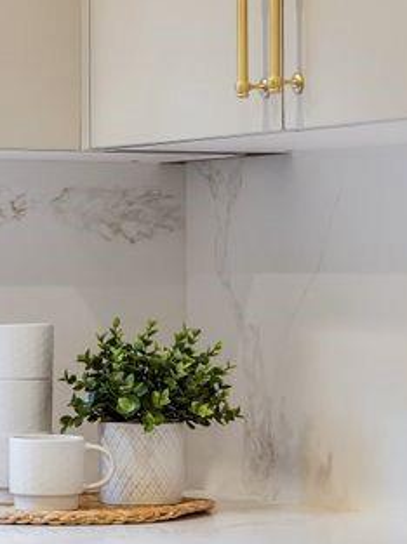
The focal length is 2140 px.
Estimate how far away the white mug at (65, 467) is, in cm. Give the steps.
Opposite edges: (8, 470), (110, 470)
True span: about 12.8 cm
Span in the image = 110 - 8 = 102 px
Depth = focal length * true span / span in the image = 2140 * 12.8 / 102 = 268.5 cm
